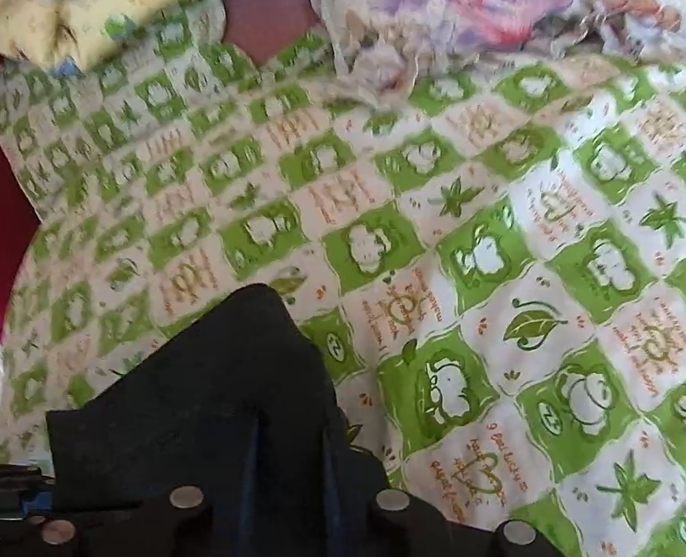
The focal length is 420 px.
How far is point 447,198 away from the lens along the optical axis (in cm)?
20.5

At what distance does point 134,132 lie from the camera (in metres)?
0.35

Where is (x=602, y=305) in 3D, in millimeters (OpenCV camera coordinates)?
(111, 9, 154)

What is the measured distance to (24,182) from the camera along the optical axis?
388 millimetres

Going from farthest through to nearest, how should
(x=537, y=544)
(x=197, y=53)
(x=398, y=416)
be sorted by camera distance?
(x=197, y=53) → (x=398, y=416) → (x=537, y=544)

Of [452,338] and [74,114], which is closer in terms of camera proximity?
[452,338]

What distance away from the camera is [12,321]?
0.898 feet

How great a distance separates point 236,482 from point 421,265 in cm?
13.4

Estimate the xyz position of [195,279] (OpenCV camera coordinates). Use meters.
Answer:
(-0.082, 0.000, 0.224)

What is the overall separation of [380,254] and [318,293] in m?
0.04

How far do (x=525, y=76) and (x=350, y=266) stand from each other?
0.559 feet

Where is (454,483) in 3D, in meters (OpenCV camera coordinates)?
(0.044, 0.076, 0.141)

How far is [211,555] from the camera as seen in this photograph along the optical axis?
6.1 centimetres

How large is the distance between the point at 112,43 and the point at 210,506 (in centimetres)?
34.7

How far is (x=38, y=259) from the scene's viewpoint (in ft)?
1.00

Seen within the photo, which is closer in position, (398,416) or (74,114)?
(398,416)

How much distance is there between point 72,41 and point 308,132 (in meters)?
0.22

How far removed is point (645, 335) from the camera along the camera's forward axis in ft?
0.46

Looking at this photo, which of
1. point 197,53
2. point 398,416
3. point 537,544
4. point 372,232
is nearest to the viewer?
point 537,544

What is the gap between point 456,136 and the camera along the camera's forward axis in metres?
0.22

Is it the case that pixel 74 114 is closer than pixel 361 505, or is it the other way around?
pixel 361 505

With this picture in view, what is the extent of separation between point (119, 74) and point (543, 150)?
0.36 m

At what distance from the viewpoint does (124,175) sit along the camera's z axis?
12.41 inches
